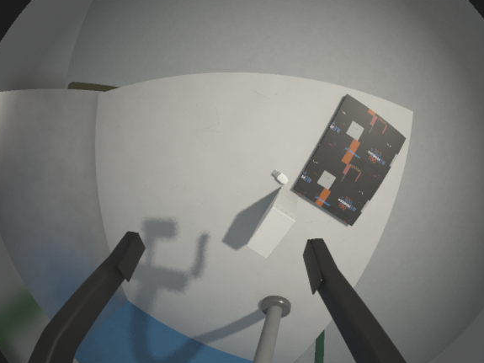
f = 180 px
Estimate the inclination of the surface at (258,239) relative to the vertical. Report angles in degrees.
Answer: 90
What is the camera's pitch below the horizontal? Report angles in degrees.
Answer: 68
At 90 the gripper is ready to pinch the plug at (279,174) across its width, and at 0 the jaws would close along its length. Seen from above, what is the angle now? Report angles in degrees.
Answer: 39
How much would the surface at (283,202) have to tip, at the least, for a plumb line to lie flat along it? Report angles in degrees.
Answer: 0
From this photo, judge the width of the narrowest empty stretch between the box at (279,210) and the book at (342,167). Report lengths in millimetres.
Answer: 8
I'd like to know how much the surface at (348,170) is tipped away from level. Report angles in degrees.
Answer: 0
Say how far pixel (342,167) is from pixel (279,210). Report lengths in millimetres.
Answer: 168
